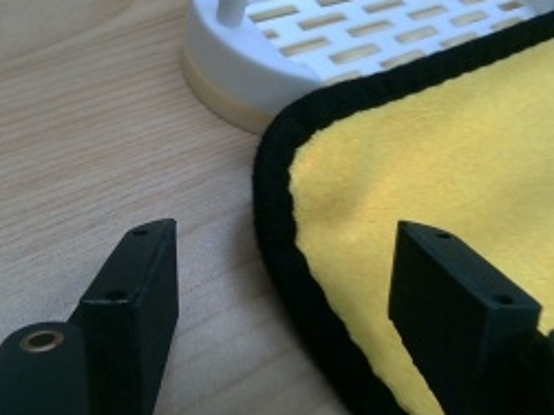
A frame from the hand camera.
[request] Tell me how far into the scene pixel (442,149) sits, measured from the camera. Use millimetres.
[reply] I'd say 161 millimetres.
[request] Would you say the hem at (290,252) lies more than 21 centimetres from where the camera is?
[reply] no
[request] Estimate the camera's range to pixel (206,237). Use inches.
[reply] Looks like 4.9 inches.
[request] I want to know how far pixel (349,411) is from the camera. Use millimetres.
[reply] The camera is 108 millimetres from pixel (349,411).
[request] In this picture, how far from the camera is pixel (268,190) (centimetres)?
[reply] Its depth is about 12.8 centimetres.
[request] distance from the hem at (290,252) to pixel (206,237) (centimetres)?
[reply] Estimated: 2.2 centimetres.
